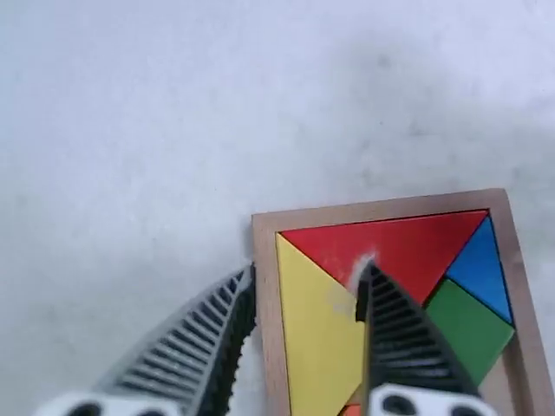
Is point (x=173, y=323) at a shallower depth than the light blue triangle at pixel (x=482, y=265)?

yep

